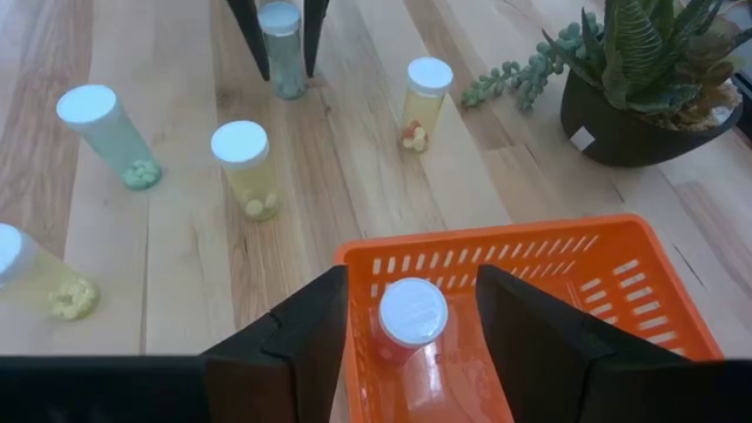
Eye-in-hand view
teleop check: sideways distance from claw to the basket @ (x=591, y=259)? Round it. 0.11 m right
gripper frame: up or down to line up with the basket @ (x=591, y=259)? Down
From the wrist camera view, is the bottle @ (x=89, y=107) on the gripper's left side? Yes
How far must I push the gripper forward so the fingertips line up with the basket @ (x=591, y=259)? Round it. 0.09 m
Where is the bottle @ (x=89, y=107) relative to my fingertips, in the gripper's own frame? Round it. 0.15 m left, 0.04 m up and 0.10 m forward
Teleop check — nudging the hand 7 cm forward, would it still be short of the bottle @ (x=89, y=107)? Yes
